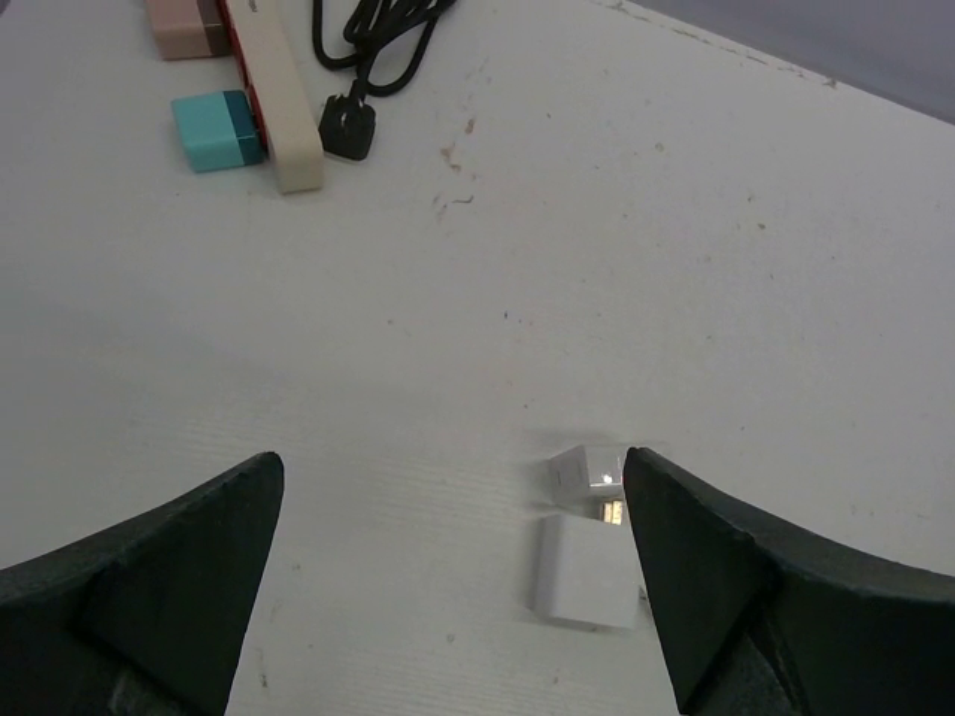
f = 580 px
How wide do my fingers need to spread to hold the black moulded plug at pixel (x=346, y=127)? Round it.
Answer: about 4 cm
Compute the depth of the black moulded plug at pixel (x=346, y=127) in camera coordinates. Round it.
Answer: about 38 cm
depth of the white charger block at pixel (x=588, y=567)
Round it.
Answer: about 32 cm
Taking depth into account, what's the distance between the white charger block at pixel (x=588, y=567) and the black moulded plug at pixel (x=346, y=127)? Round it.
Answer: about 31 cm
